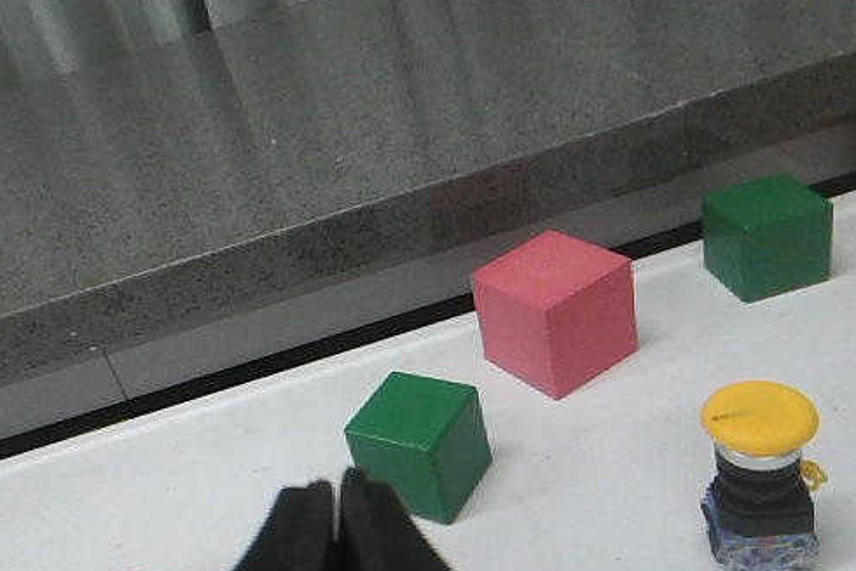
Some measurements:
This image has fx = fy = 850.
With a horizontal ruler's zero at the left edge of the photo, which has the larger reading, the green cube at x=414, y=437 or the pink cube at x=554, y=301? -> the pink cube
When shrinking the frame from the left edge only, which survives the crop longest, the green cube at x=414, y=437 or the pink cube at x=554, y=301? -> the pink cube
